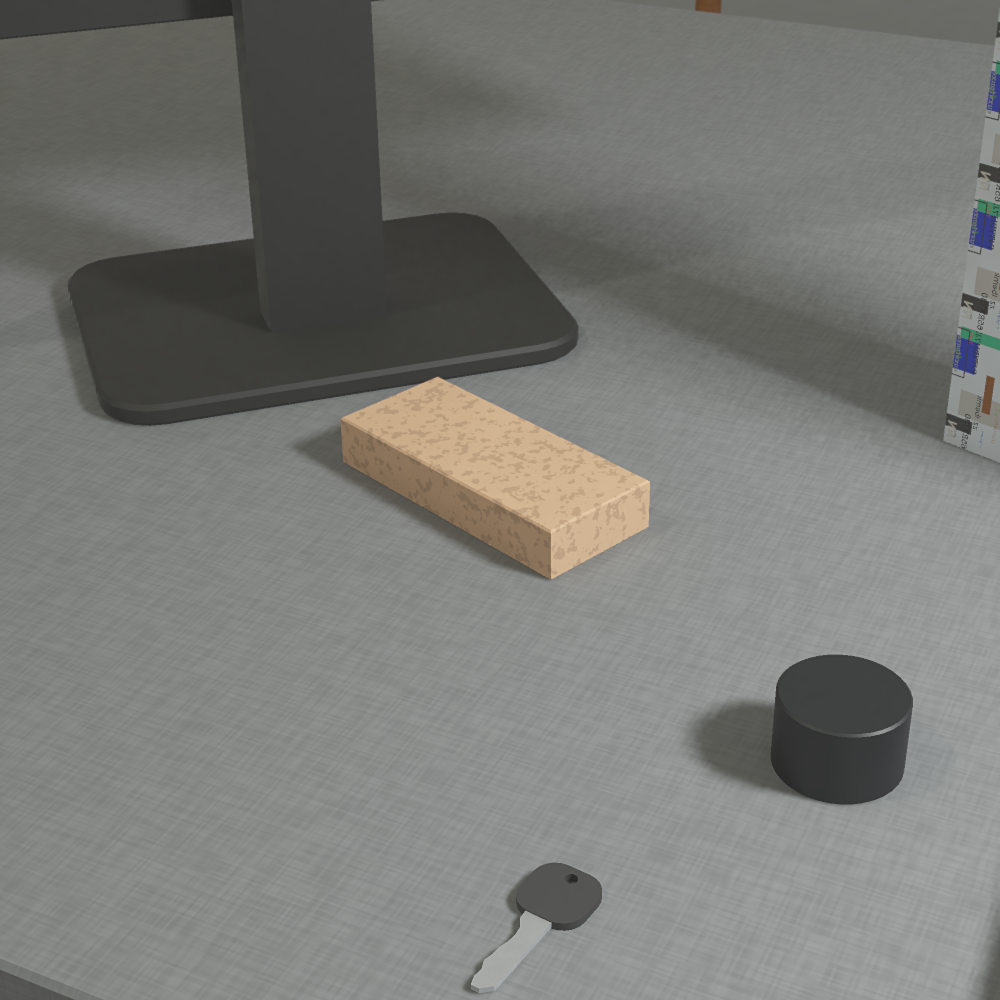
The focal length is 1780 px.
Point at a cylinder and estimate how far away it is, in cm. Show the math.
Position in the image: (841, 729)
Opposite edges: (833, 803), (848, 655)
Apparent size = sqrt((848 - 833)^2 + (803 - 655)^2) = 149 px
True size: about 4.8 cm
Distance = focal length * true size / apparent size = 1780 * 4.8 / 149 = 57.3 cm
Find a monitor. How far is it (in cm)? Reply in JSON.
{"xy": [307, 244], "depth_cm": 79.7}
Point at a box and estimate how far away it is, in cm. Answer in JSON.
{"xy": [496, 475], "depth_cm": 67.6}
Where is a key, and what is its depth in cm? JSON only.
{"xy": [541, 915], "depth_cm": 50.2}
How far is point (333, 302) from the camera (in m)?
0.815
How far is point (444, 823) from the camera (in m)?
0.540
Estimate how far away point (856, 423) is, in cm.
75.2
